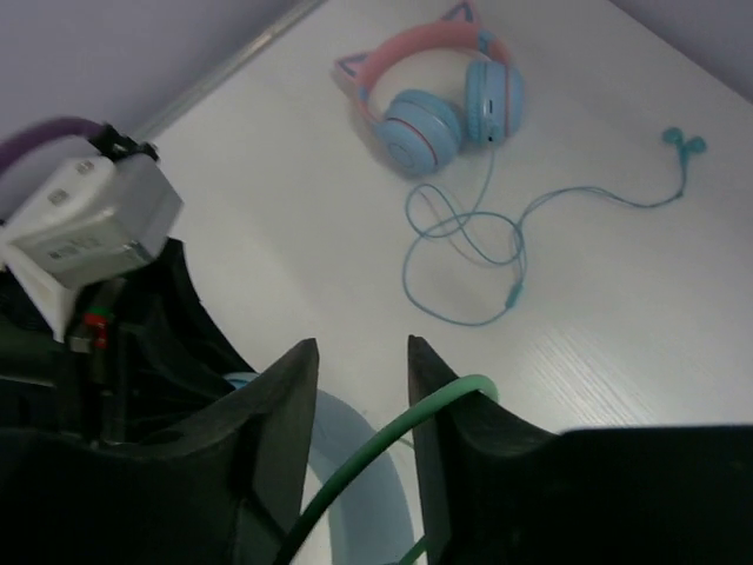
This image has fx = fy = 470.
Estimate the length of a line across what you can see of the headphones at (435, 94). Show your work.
Actual size: about 16.2 cm
Edge pixels: (370, 125), (511, 59)
Size in the image = sqrt((511 - 370)^2 + (125 - 59)^2) = 156 px
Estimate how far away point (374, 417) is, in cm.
45.5
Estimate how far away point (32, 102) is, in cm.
51.4
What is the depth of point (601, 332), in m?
0.442
